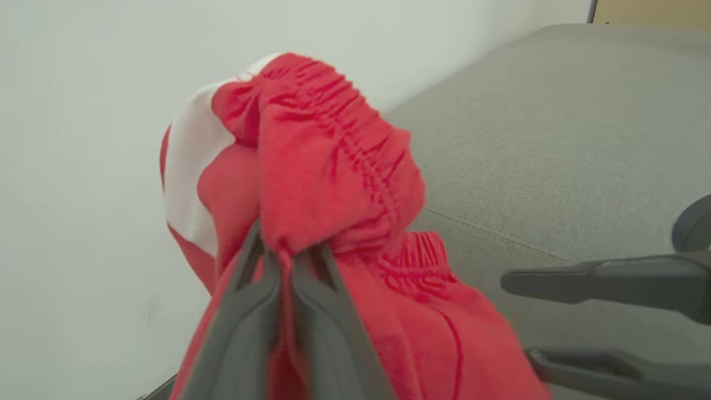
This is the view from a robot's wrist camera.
Along the camera's viewing axis, the spot at <172, 267> is 0.57 m out.
The distance of the spot at <551, 197> from the spot at <662, 82> is about 0.40 m.
The distance between the lens and the spot at <137, 63> is 0.43 m.
Behind the spot at <551, 197>, at a greater camera distance, sits the spot at <427, 36>, by 0.39 m.
Measured from the camera, the farther of the spot at <662, 82> and the spot at <678, 134> is the spot at <662, 82>.
The image puts the spot at <675, 282> at a depth of 0.17 m.
Going straight from the spot at <137, 63> to the spot at <675, 282> covers 0.48 m.
